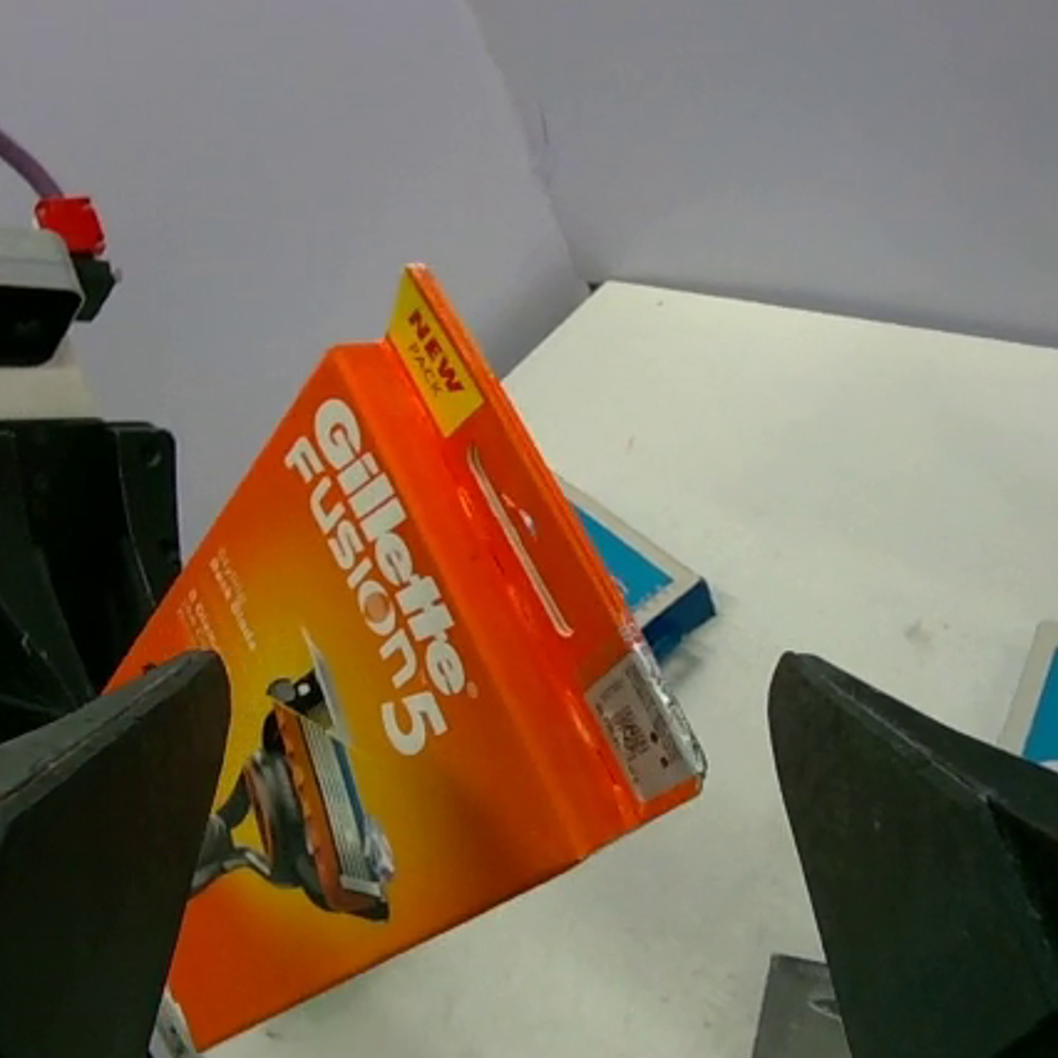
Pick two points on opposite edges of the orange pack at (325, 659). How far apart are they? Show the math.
Physical size ≈ 9.6 cm
Opposite edges: (237, 489), (460, 919)
Size in pixels = √((460 − 237)² + (919 − 489)²) = 484 px
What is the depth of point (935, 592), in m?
0.57
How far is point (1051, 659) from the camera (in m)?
0.48
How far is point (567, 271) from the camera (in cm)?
100.9
